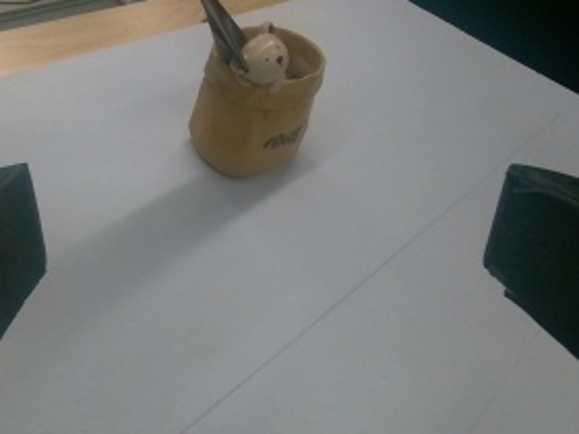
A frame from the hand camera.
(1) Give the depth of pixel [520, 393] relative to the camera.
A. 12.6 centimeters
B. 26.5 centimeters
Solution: B
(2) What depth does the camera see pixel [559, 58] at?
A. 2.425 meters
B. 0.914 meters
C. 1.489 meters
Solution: B
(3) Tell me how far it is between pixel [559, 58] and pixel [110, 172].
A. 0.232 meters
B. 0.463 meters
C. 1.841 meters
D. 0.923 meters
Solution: D
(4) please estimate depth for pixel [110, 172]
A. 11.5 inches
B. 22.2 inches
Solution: A
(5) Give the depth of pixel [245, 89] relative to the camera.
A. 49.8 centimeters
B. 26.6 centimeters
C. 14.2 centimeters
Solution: B
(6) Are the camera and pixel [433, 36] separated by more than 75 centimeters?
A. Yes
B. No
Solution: B
